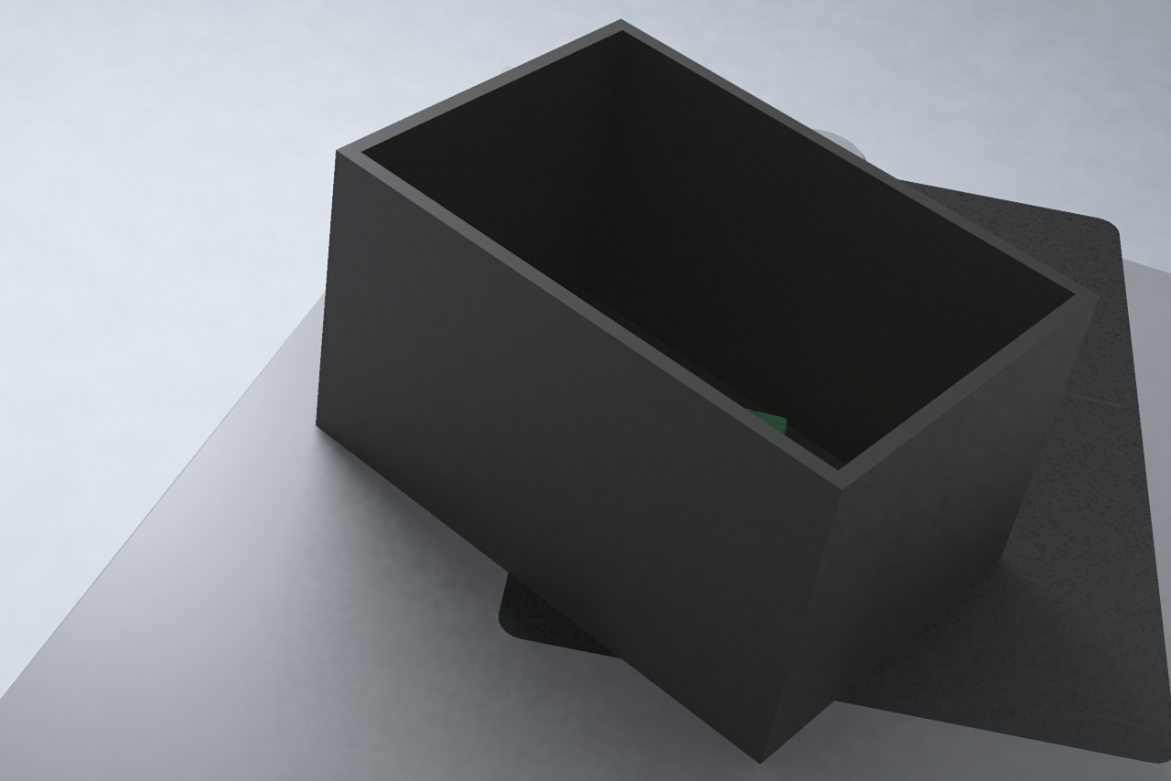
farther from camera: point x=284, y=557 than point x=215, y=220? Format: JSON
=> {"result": false}
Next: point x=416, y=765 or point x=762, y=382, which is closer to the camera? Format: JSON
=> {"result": "point x=416, y=765"}
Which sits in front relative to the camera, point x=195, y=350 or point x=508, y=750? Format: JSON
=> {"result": "point x=508, y=750"}
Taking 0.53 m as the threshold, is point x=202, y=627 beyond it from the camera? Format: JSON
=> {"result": true}
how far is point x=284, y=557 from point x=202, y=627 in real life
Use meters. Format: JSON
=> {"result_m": 0.08}
